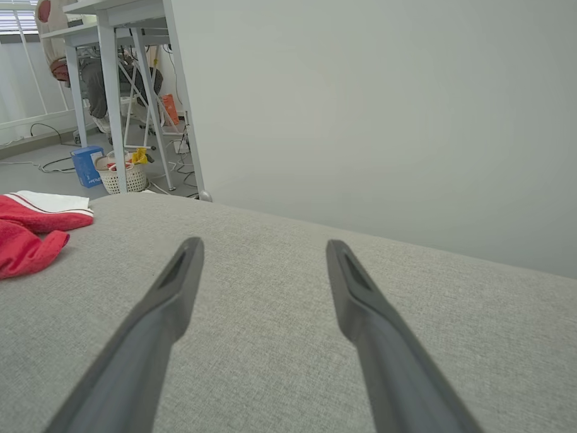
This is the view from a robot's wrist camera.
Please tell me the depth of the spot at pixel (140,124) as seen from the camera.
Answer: Maybe 267.8cm.
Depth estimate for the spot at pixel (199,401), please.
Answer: Roughly 19.4cm from the viewpoint.
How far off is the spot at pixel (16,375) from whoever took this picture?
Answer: The spot at pixel (16,375) sits about 21.0cm away.
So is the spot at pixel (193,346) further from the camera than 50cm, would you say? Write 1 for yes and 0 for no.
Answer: 0
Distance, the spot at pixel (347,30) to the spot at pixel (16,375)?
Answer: Roughly 58.5cm in a straight line.
